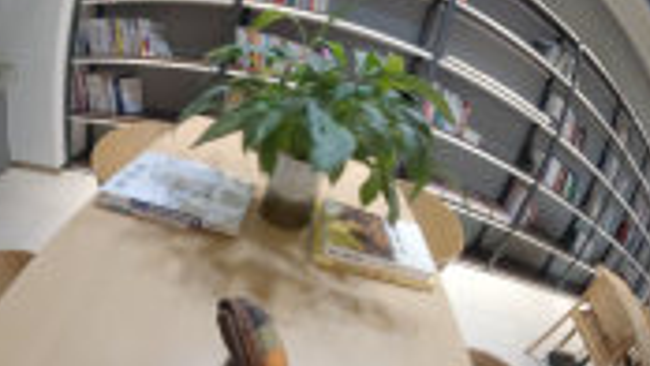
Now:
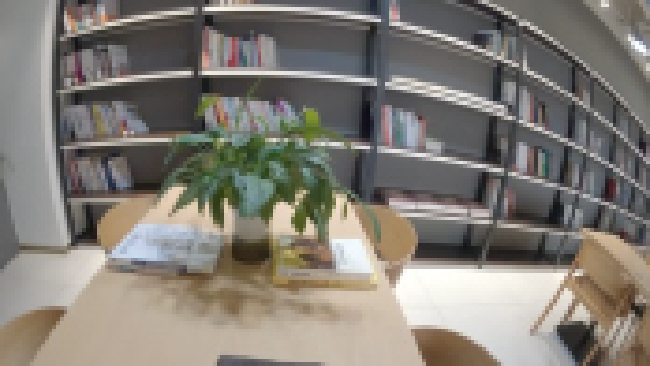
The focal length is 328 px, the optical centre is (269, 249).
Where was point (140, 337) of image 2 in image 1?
[128, 318]
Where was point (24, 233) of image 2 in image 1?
[17, 148]
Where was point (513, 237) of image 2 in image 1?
[524, 249]
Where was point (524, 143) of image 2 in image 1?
[558, 161]
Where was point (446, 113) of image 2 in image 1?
[490, 108]
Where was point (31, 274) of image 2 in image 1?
[17, 193]
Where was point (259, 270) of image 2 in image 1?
[296, 241]
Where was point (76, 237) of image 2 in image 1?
[72, 158]
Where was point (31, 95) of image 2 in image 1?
[52, 3]
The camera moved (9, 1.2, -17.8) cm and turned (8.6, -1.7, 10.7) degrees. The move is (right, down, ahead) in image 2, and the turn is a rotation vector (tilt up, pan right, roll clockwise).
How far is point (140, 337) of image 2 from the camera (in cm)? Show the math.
Match in image 1: (128, 318)
Lens distortion: too large to triangulate
Depth ≈ 52.9 cm
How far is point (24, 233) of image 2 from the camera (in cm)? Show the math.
Match in image 1: (17, 148)
Lens distortion: too large to triangulate
Depth ≈ 213.2 cm
